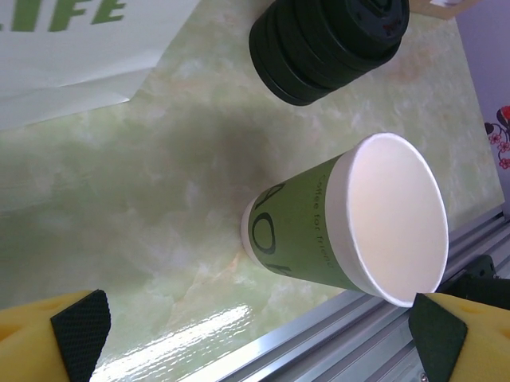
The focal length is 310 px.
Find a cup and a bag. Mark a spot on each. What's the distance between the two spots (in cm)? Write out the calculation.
Cup: at (351, 239), depth ≈ 13.3 cm
Bag: at (76, 56), depth ≈ 11.8 cm
Offset across the image ≈ 13.0 cm
Depth offset = 13.3 − 11.8 = 1.5 cm
Distance = √(offset across the image² + depth offset²) = √(13.0² + 1.5²) = 13.1 cm
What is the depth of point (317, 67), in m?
0.233
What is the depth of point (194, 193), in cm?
21.5
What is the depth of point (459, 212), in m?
0.438
